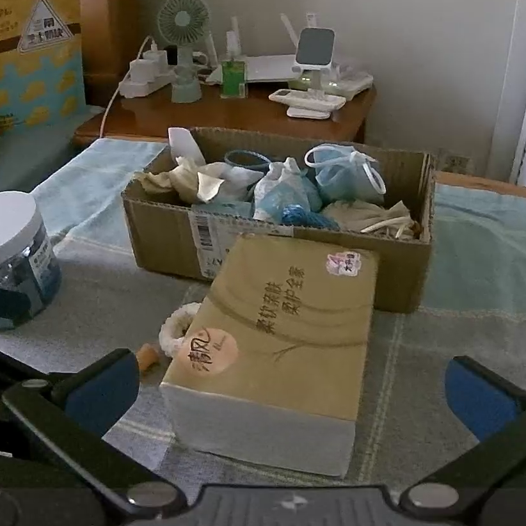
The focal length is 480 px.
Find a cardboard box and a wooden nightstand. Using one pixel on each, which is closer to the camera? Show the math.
Cardboard box: at (262, 383), depth ≈ 21.7 cm
Wooden nightstand: at (144, 118), depth ≈ 80.3 cm
Compare the depths: 21.7 < 80.3
Closer: cardboard box
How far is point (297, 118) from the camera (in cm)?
79.8
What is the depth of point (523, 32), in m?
0.811
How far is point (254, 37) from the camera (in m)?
0.989
